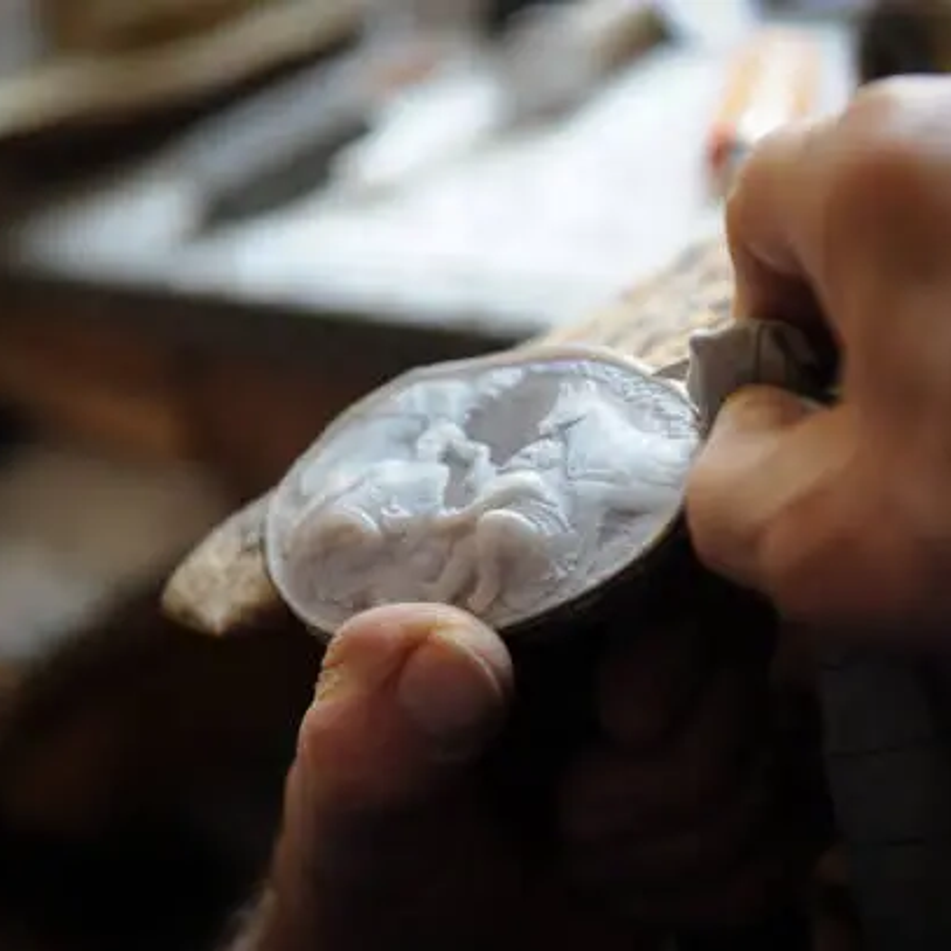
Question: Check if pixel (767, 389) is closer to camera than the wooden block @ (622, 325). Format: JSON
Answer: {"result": true}

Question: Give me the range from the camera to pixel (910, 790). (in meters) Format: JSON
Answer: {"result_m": 0.280}

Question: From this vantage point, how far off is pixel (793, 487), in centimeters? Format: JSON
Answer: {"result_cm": 25.6}

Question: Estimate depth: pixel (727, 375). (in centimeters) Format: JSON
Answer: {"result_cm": 28.2}

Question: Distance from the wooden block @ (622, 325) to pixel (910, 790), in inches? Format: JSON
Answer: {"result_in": 3.6}

